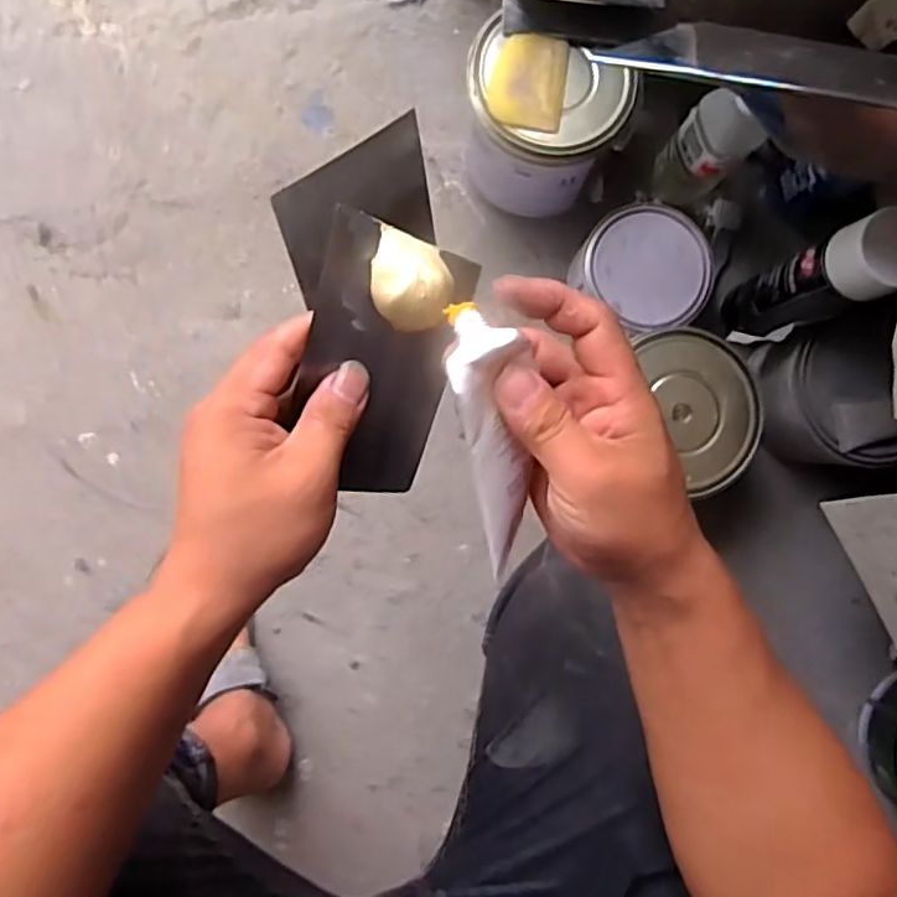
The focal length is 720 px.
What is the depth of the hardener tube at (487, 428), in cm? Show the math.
Edge pixels: (492, 325), (495, 580)
True span ≈ 10.9 cm
Span in the image = √((495 − 492)² + (580 − 325)²) = 255 px
Distance from the camera = focal length × true span ÷ span in the image = 720 × 10.9 ÷ 255 = 30.8 cm
